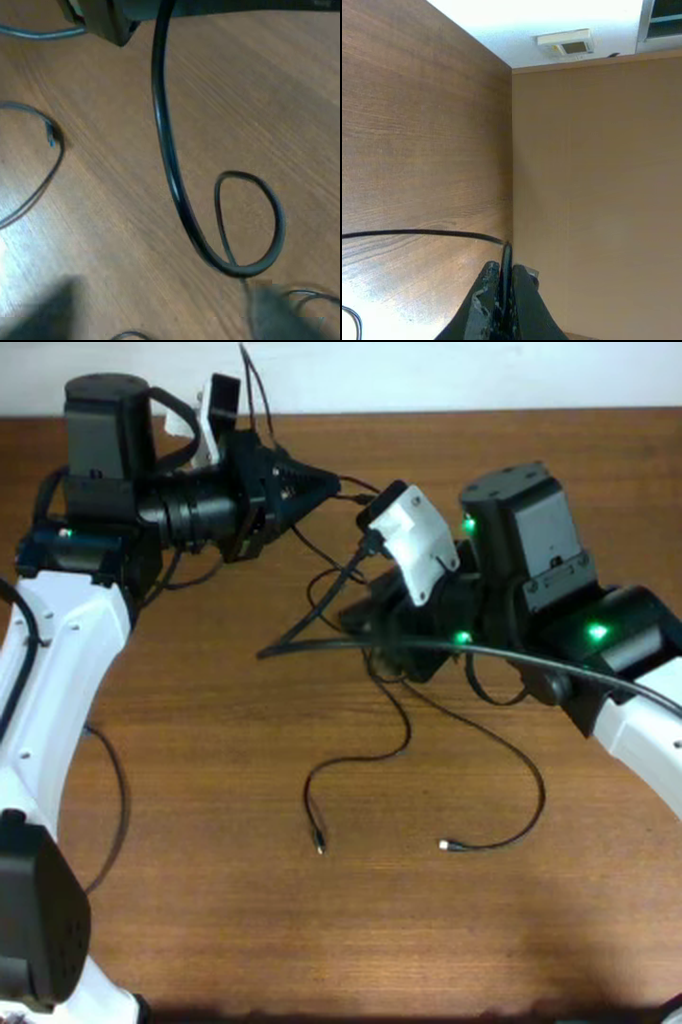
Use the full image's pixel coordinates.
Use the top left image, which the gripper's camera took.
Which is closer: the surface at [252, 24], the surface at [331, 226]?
the surface at [331, 226]
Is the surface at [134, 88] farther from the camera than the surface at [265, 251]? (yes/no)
yes
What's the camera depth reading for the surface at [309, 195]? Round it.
36 cm
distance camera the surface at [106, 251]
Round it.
38 cm
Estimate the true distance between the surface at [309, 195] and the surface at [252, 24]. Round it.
27 cm
